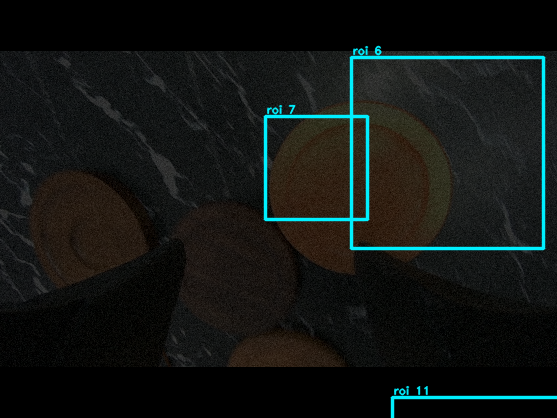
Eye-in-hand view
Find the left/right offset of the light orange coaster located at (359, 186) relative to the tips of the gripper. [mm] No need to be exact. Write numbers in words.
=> right by forty-six millimetres
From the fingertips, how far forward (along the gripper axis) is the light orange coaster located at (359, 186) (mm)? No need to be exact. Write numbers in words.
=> nineteen millimetres
